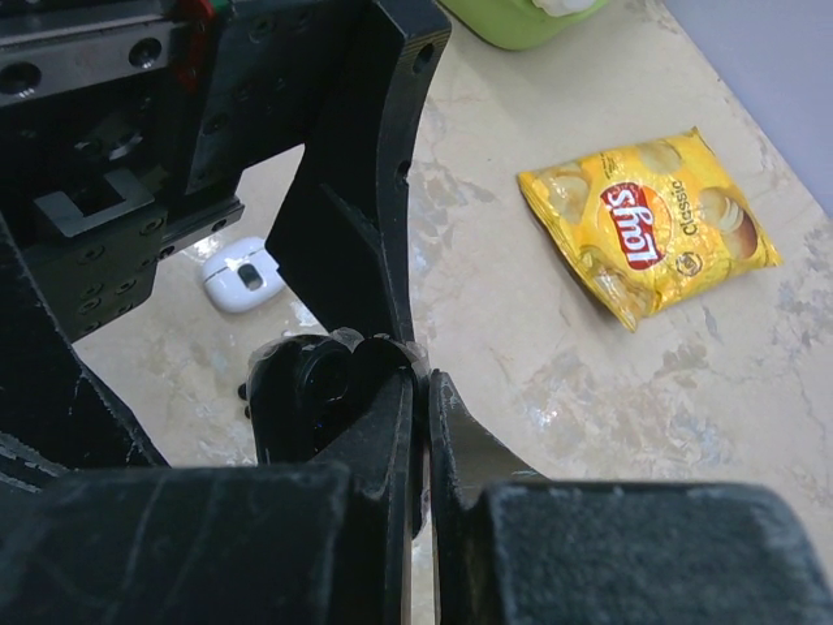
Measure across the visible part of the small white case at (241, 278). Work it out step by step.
True size ≈ 4.4 cm
Opposite edges: (226, 248), (256, 306)
Size in pixels = √((256 − 226)² + (306 − 248)²) = 65 px
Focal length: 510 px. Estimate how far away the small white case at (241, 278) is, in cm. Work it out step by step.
Distance = focal length × true size / size in pixels = 510 × 4.4 / 65 = 34.5 cm
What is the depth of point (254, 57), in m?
0.097
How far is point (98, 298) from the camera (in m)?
0.131
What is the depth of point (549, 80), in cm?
50.5
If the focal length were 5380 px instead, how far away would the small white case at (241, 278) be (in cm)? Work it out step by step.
Distance = focal length × true size / size in pixels = 5380 × 4.4 / 65 = 364.2 cm
